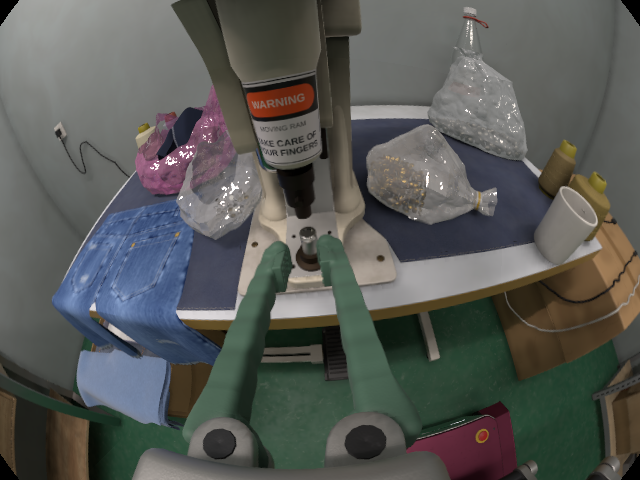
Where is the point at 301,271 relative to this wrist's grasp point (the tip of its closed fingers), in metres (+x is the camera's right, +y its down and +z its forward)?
(-0.008, 0.023, 0.075)

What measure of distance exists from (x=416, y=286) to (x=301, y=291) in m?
0.131

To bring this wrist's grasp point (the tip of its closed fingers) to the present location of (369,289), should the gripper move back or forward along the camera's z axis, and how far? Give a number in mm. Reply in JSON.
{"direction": "forward", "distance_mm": 78}

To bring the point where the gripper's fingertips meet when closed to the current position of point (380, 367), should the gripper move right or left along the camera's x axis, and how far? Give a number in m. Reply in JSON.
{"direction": "right", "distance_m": 0.030}

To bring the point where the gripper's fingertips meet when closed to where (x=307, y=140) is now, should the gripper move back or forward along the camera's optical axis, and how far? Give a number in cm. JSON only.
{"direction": "back", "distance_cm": 3.4}

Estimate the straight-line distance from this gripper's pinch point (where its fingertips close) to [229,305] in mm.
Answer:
140

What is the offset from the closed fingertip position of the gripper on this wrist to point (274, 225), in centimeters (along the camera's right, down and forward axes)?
(-4.8, -3.0, 13.0)

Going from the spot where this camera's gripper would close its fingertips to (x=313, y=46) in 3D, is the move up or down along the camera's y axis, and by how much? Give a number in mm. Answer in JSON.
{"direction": "up", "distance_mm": 117}

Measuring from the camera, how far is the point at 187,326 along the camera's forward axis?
245 millimetres

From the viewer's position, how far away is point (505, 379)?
0.665m

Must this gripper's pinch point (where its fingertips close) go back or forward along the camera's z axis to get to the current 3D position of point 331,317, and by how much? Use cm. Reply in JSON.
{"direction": "forward", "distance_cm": 7.1}

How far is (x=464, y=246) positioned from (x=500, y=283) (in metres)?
0.072

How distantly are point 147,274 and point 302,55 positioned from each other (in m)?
0.356

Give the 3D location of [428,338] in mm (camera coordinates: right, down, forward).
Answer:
(452, 410, 834)

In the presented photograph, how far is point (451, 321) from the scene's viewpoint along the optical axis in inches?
35.88

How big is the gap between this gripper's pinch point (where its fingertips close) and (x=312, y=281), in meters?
0.077

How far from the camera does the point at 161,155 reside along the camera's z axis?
44.5cm

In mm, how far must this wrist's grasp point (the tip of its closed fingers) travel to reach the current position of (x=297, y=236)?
112

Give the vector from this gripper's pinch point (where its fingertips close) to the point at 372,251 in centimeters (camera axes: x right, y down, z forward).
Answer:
(7.6, 0.3, 10.4)

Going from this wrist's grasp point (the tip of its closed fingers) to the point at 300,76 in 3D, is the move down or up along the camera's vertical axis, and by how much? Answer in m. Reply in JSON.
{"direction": "up", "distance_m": 0.102}
